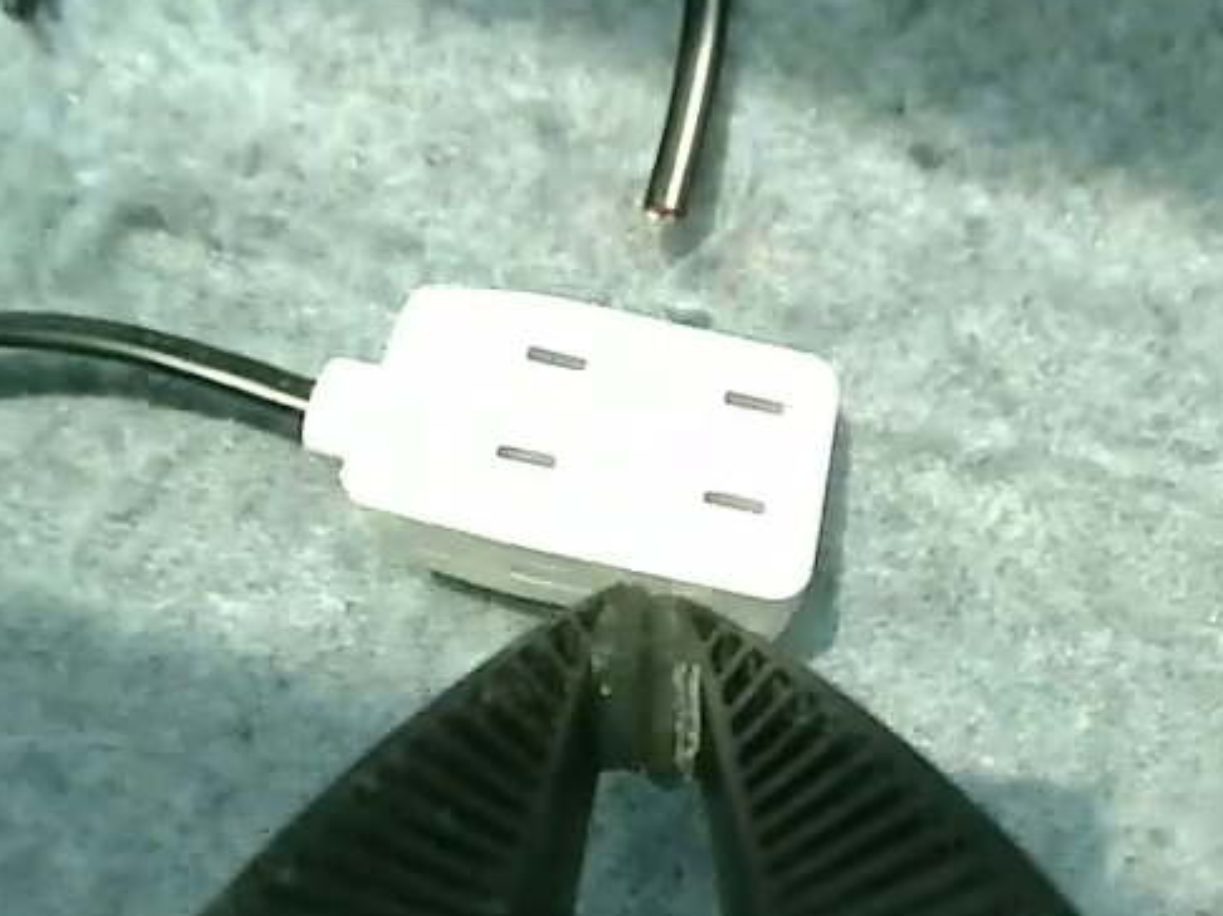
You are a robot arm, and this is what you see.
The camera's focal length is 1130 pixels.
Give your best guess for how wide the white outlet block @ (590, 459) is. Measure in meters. 0.037 m
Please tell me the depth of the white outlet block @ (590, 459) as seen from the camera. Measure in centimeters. 12.6 cm
